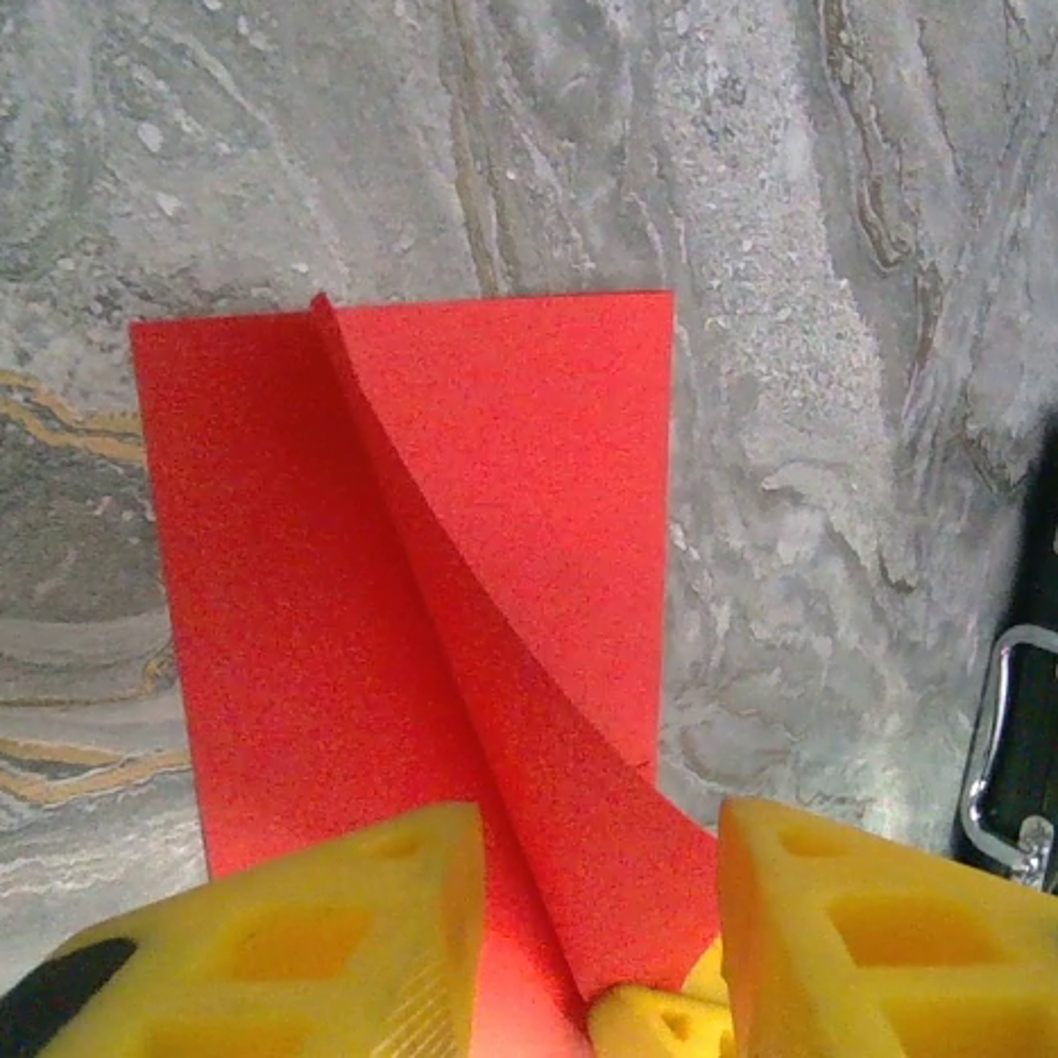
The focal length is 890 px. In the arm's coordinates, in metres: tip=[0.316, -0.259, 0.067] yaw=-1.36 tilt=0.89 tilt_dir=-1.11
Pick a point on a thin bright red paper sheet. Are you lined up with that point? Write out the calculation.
Thin bright red paper sheet: at (408, 497)
Spot straight below the gripper: (331, 715)
Gap right in the picture: about 0.009 m
Gap up in the picture: about 0.030 m
Picture right, in the arm's axes = (cos(yaw), sin(yaw)) = (cos(-1.36), sin(-1.36)) = (0.209, -0.978)
Picture up, in the arm's axes = (-sin(yaw), cos(yaw)) = (0.978, 0.209)
Move = gap right * picture right + gap up * picture up = 0.009 * (0.209, -0.978) + 0.030 * (0.978, 0.209) = (0.031, -0.003) m
Target = tip + move = (0.316, -0.259) + (0.031, -0.003) = (0.347, -0.262) m
Distance to move = sqrt(0.031^2 + (-0.003)^2) = 0.031 m
Lined up (within 0.02 m)? 0.031 >= 0.02, so no
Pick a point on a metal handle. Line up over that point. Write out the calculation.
Metal handle: at (1022, 859)
Spot straight below the gripper: (331, 715)
Gap right in the picture: about 0.311 m
Gap up in the picture: about -0.182 m
Picture right, in the arm's axes = (cos(yaw), sin(yaw)) = (cos(-1.36), sin(-1.36)) = (0.209, -0.978)
Picture up, in the arm's axes = (-sin(yaw), cos(yaw)) = (0.978, 0.209)
Move = gap right * picture right + gap up * picture up = 0.311 * (0.209, -0.978) + (-0.182) * (0.978, 0.209) = (-0.113, -0.342) m
Target = tip + move = (0.316, -0.259) + (-0.113, -0.342) = (0.203, -0.601) m
Distance to move = sqrt((-0.113)^2 + (-0.342)^2) = 0.360 m
Lined up already (within 0.02 m)? 0.360 >= 0.02, so no
